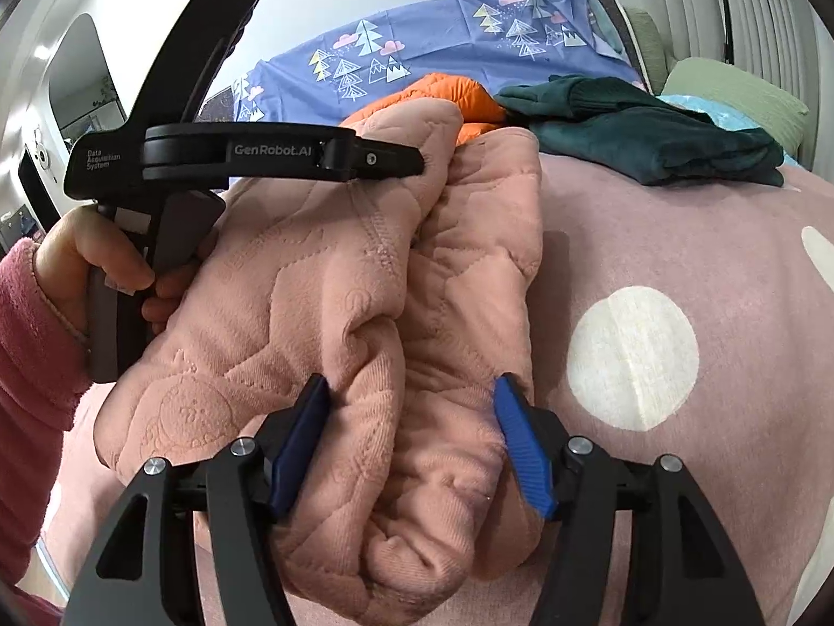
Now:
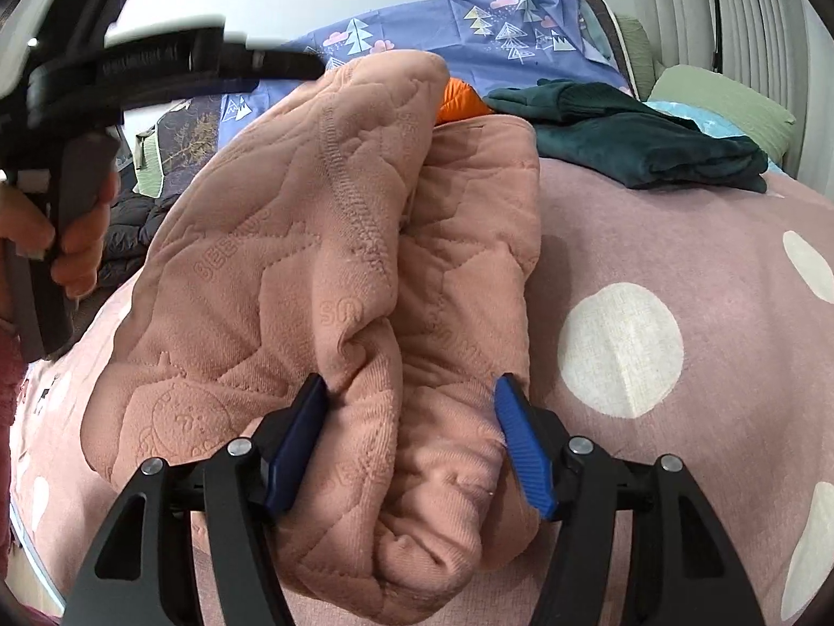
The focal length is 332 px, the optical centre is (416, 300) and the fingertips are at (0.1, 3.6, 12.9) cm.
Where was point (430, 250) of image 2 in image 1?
[433, 258]
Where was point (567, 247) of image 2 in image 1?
[578, 248]
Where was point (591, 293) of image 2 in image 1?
[603, 298]
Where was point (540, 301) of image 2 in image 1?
[547, 306]
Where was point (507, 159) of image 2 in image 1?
[509, 168]
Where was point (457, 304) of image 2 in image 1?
[459, 309]
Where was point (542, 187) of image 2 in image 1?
[549, 188]
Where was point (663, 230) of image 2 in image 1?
[677, 228]
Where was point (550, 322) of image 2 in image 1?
[558, 329]
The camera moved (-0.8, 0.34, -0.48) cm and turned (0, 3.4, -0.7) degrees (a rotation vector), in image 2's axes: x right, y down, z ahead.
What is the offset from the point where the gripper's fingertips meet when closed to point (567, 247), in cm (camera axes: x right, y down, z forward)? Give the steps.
Same point in image 1: (578, 248)
Lens distortion: too large to triangulate
Depth ≈ 19.0 cm
Right of the camera ≈ 9.4 cm
Down from the camera ≈ -3.4 cm
Offset = (right, down, depth) - fingertips = (9.4, -3.4, 19.0) - (0.1, 3.6, 12.9) = (9.3, -7.0, 6.1) cm
Would the fingertips close on that exact spot? no
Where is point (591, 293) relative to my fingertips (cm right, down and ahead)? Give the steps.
Same point in image 1: (603, 298)
Lens distortion: too large to triangulate
Depth ≈ 16.1 cm
Right of the camera ≈ 9.5 cm
Down from the camera ≈ -0.4 cm
Offset = (right, down, depth) - fingertips = (9.5, -0.4, 16.1) - (0.1, 3.6, 12.9) = (9.4, -4.0, 3.2) cm
Would the fingertips close on that exact spot? no
